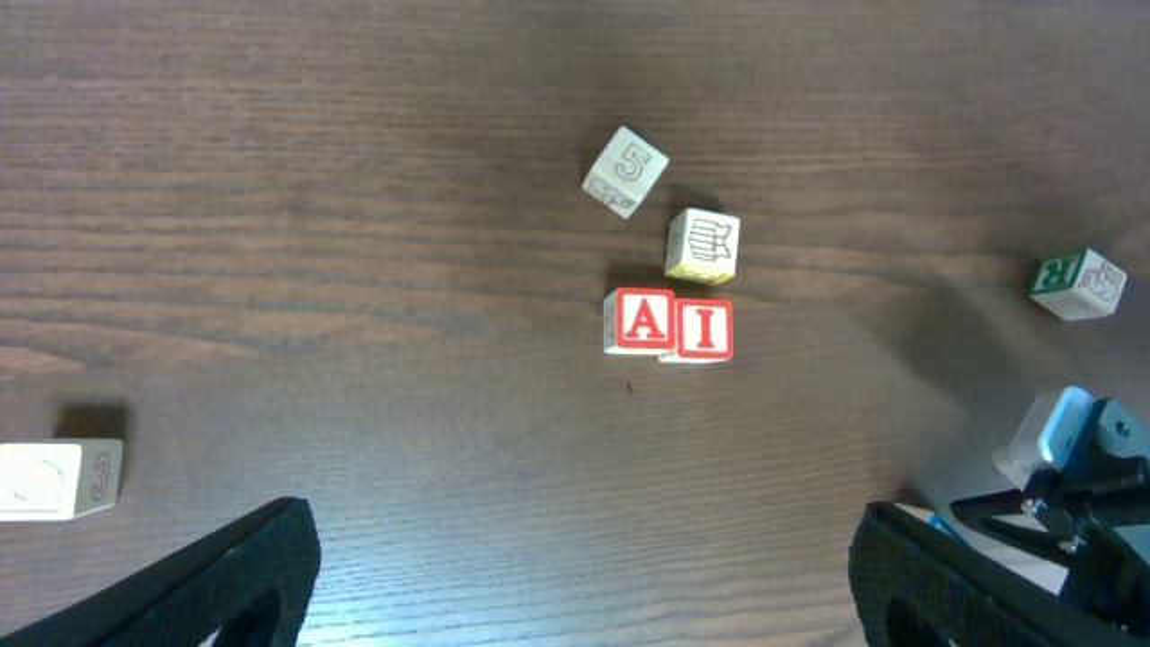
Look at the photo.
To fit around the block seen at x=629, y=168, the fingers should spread 3.0 cm.
